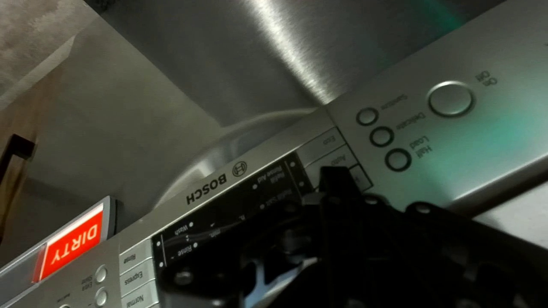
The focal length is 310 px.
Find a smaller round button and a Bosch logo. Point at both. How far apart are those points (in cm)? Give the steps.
Smaller round button: at (381, 137), depth ~ 17.8 cm
Bosch logo: at (240, 167), depth ~ 21.1 cm
Difference in the image plane ~ 8.5 cm
Depth difference = 21.1 - 17.8 = 3.3 cm
Distance = sqrt(difference in the image plane**2 + depth difference**2) = sqrt(8.5**2 + 3.3**2) = 9.1 cm
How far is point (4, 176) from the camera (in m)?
0.493
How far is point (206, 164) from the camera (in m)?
0.259
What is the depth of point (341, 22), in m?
0.268
